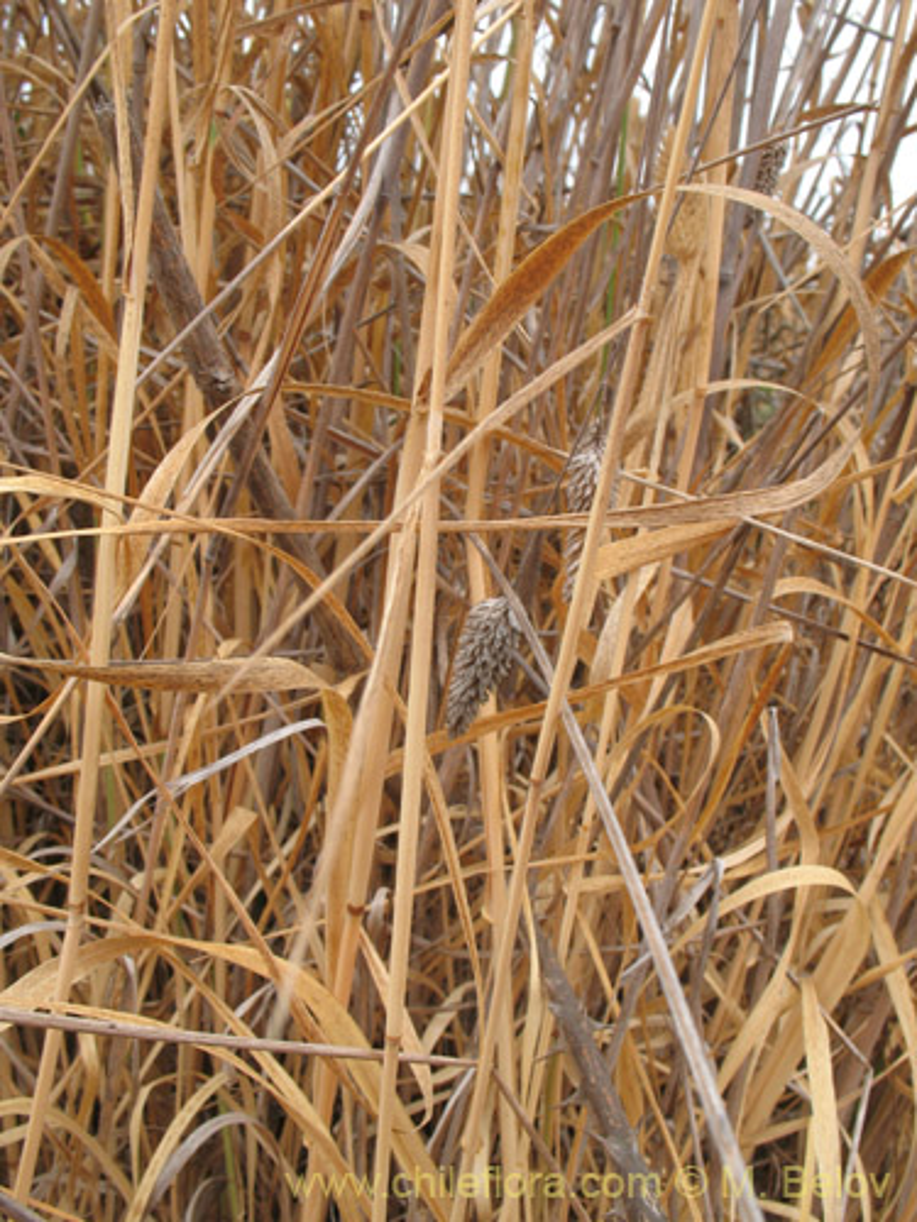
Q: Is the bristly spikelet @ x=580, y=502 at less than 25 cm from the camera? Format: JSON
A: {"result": false}
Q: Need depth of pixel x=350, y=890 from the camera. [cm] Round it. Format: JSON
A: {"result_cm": 49}
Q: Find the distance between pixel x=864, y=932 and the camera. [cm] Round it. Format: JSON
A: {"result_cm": 62}
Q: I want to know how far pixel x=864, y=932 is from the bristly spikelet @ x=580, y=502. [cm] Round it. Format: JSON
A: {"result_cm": 23}
